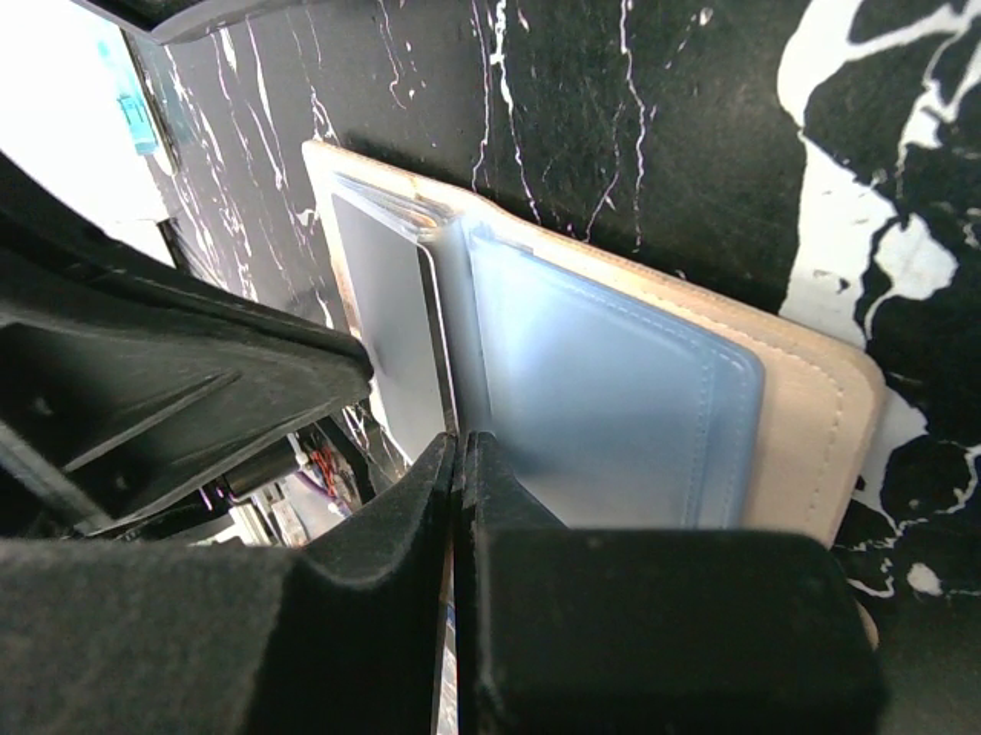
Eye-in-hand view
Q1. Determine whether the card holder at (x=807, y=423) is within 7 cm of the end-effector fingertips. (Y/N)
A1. N

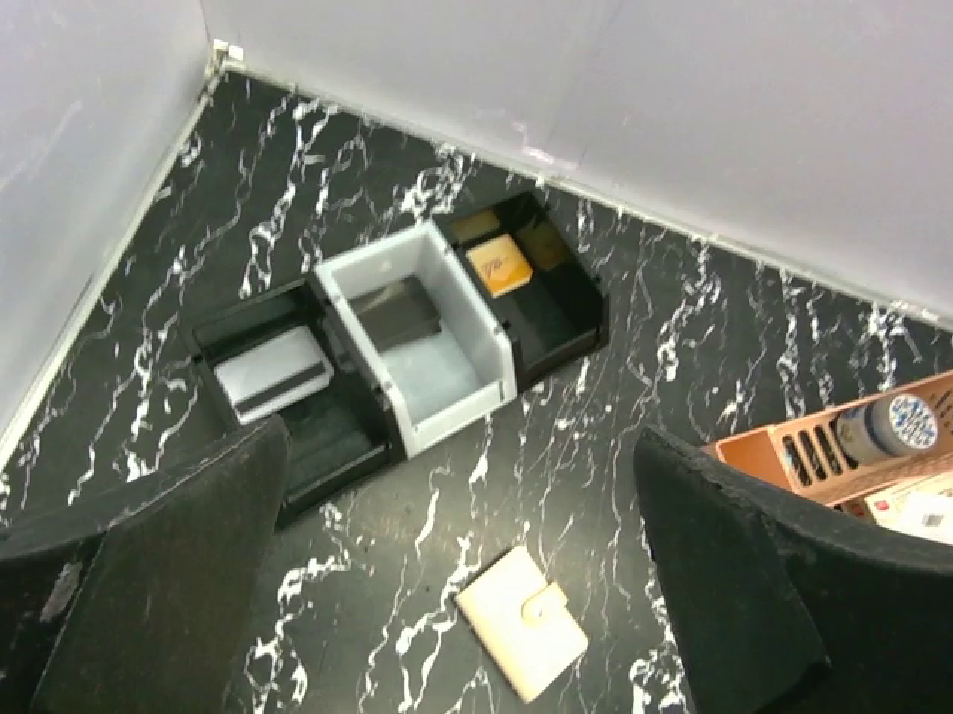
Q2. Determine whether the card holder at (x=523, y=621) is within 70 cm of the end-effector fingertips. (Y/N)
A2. Y

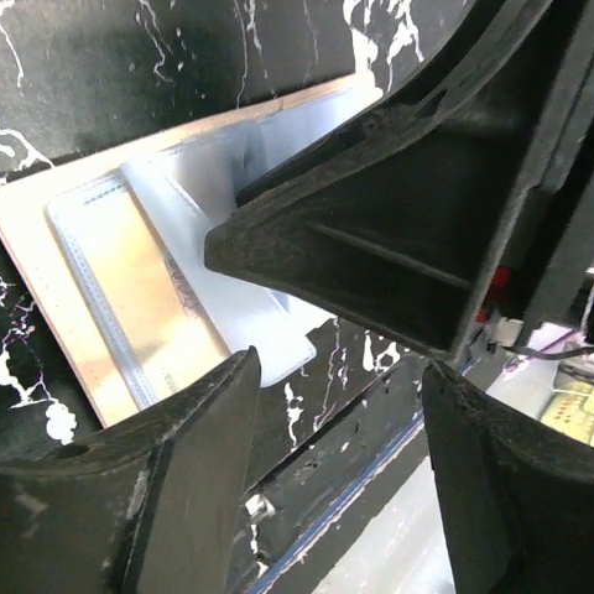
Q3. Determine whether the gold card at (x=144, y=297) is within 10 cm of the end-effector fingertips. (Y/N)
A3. Y

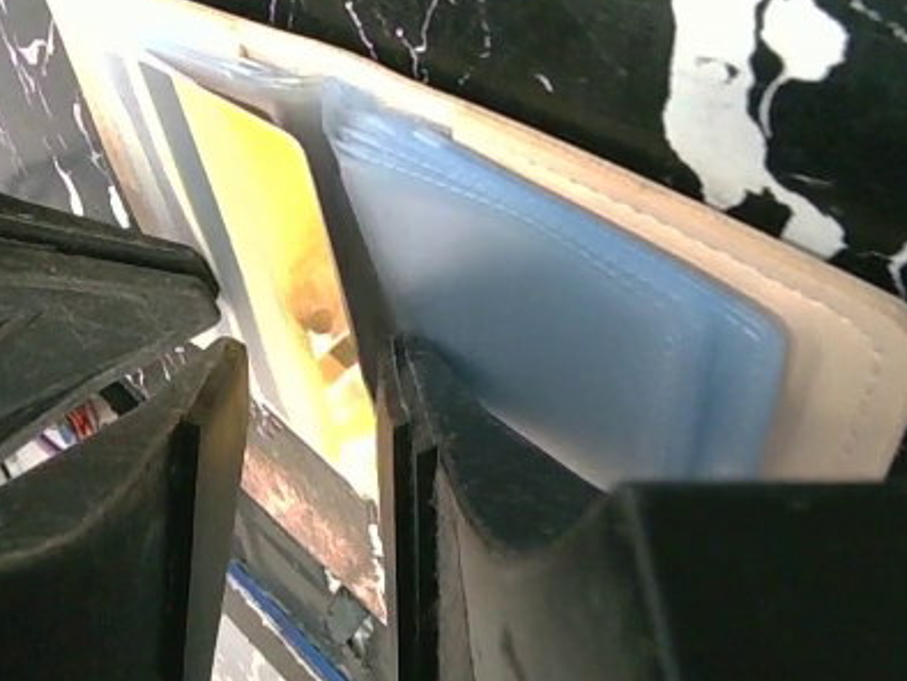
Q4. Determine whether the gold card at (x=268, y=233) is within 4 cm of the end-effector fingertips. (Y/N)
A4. Y

